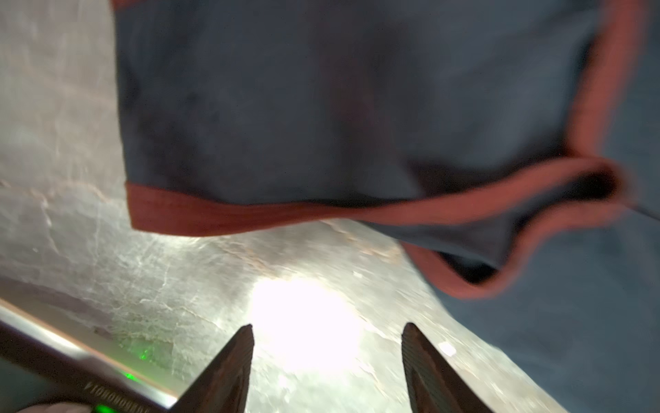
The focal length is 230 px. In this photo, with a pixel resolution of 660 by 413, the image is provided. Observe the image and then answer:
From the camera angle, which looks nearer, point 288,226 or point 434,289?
point 288,226

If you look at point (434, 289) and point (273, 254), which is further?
point (434, 289)

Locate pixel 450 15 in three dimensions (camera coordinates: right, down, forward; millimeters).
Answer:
(66, -96, 126)

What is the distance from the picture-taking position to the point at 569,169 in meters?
0.135

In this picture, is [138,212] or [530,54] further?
[530,54]

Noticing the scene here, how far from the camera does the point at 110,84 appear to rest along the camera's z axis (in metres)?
0.104

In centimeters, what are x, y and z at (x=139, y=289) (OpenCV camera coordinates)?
(-9.8, 4.1, 12.0)

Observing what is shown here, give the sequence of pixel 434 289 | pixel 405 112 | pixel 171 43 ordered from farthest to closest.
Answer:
pixel 434 289
pixel 405 112
pixel 171 43

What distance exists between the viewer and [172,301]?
0.124 meters

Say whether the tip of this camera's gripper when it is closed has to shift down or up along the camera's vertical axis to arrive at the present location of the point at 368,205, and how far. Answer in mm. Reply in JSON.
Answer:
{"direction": "up", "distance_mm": 50}

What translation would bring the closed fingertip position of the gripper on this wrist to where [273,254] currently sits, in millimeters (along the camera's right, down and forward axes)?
(-30, -25, 37)

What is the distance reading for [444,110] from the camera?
0.132 meters

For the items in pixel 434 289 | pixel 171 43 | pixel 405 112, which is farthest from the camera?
pixel 434 289

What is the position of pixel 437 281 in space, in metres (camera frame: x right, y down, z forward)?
(0.067, 0.044, 0.143)

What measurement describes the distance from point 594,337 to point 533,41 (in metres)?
0.195

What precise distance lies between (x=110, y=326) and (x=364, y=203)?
146 millimetres

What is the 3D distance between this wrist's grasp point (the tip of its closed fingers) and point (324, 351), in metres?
0.064

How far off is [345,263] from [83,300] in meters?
0.136

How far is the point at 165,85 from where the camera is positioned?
10.7 centimetres

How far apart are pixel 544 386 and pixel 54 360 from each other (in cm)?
33.2

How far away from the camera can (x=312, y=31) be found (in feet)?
0.375

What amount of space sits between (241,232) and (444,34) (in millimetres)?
148

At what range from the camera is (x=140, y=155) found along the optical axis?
0.354ft

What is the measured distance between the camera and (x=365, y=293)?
147mm

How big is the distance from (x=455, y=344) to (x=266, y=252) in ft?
0.488

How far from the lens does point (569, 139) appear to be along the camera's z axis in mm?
139

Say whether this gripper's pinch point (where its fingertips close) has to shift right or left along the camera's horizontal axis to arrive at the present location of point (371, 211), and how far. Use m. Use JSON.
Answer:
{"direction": "right", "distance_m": 0.025}
